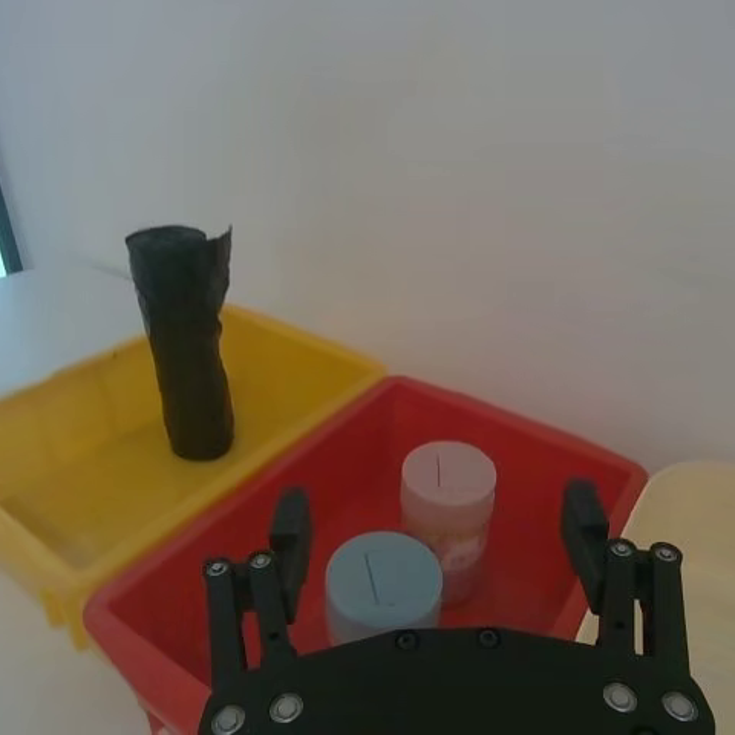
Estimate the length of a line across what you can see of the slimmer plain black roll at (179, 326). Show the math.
Physical span ≈ 16.2 cm
Endpoints: (178, 225), (182, 456)
Apparent span = √((182 − 178)² + (456 − 225)²) = 231 px
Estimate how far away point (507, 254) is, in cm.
43.0
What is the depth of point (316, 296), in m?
0.546
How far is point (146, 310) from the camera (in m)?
0.375
